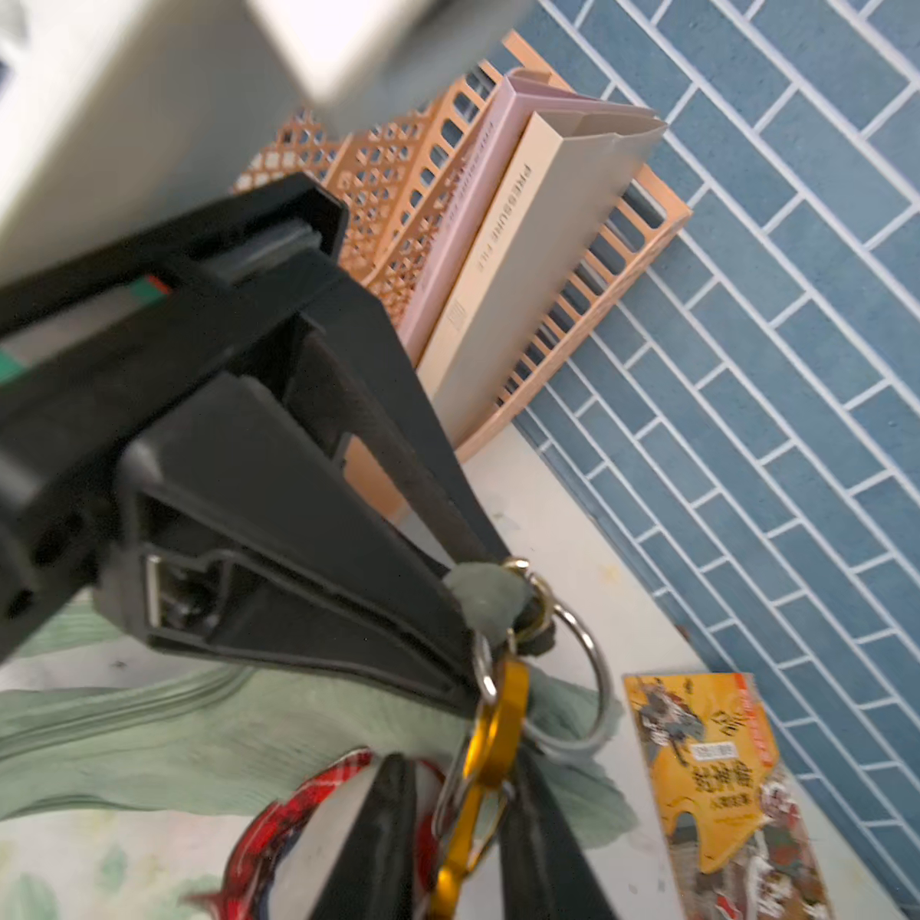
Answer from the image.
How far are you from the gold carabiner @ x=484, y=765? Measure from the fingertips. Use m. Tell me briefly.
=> Measured at the fingertips, my distance to the gold carabiner @ x=484, y=765 is 0.012 m.
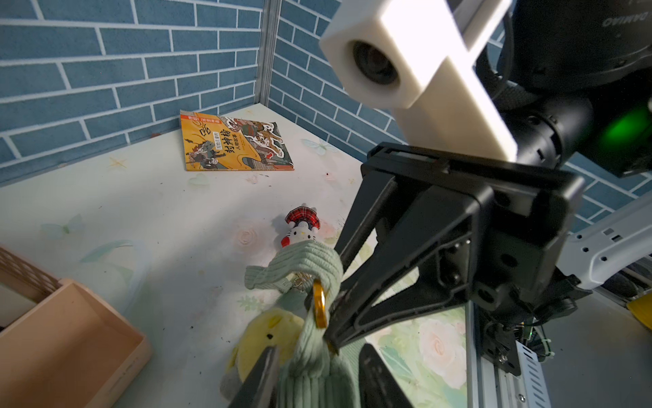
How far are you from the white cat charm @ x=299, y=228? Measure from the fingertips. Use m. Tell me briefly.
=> Measured at the fingertips, my distance to the white cat charm @ x=299, y=228 is 0.291 m.
